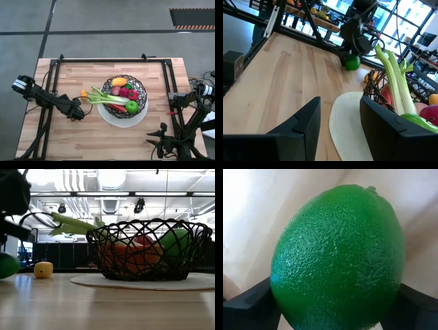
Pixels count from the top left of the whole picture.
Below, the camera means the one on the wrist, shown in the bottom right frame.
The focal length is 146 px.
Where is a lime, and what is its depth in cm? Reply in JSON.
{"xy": [338, 258], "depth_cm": 5.8}
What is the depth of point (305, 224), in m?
0.064
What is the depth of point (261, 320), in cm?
6.3
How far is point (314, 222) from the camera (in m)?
0.062
